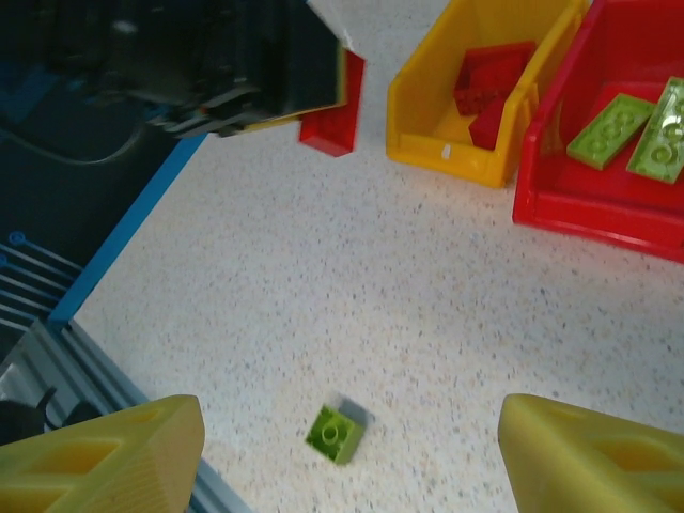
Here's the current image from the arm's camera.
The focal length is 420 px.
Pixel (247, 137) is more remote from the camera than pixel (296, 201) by 10.7 cm.
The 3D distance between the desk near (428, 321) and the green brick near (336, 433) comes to 11.2 cm.
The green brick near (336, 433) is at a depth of 31.3 cm.
